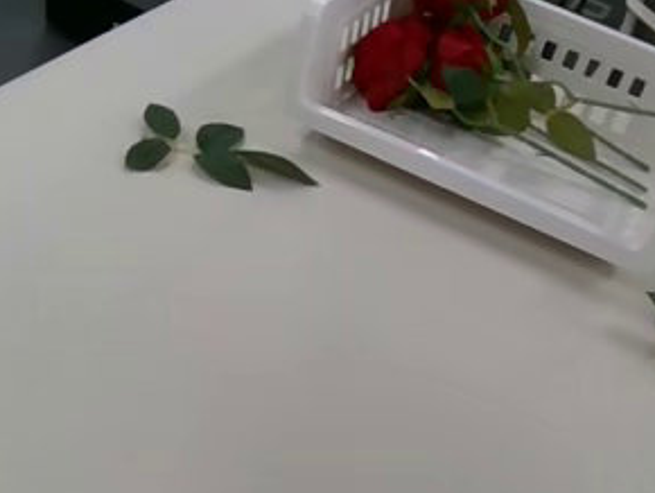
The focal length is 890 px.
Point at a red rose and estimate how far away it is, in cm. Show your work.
Location: (385, 66)
Edge pixels: (360, 89), (423, 25)
Span in pixels = sqrt((423 - 360)**2 + (89 - 25)**2) = 90 px
True span ~ 8.5 cm
Distance = focal length * true span / span in pixels = 890 * 8.5 / 90 = 84.1 cm
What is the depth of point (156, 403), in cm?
54.0
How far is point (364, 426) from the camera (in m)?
0.568
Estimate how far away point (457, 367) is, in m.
0.633
